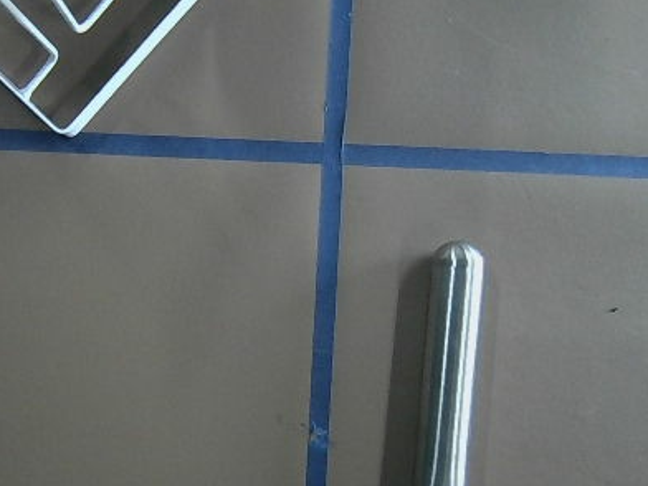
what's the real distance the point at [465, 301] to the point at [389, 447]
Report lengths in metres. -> 0.078
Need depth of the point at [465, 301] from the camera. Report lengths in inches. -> 14.2
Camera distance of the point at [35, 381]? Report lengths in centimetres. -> 34.8
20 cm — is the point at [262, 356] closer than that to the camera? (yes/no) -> no
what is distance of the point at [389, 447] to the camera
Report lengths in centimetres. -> 36.4
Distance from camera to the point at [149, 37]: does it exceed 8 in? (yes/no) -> yes
